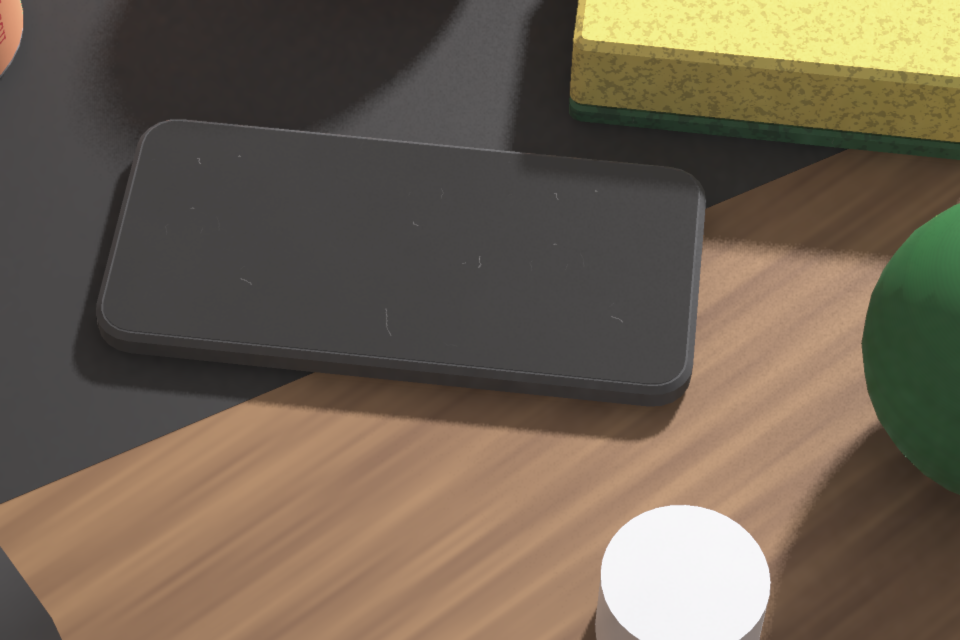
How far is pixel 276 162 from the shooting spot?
2.001 feet

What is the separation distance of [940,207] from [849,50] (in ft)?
0.154

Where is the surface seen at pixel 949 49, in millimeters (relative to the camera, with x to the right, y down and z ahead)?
(117, -68, 605)

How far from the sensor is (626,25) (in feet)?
1.997

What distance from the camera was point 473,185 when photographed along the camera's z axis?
23.87 inches

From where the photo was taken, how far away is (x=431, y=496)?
56.3 cm

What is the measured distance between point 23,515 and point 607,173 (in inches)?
6.60

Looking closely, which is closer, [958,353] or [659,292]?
[958,353]

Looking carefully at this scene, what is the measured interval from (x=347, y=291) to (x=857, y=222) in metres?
0.131

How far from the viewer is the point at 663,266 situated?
592 millimetres

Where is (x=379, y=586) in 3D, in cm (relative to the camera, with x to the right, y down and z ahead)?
(-2.3, 6.0, 54.9)

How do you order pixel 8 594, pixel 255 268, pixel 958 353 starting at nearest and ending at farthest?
pixel 8 594, pixel 958 353, pixel 255 268

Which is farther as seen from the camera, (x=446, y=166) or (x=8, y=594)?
(x=446, y=166)

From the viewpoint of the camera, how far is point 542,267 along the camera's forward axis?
592mm

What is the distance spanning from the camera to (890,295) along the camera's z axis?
535 mm

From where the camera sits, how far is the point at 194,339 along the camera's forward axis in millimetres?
578

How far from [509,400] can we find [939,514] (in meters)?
0.104

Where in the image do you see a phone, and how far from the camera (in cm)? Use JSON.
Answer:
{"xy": [407, 262], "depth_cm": 59.2}
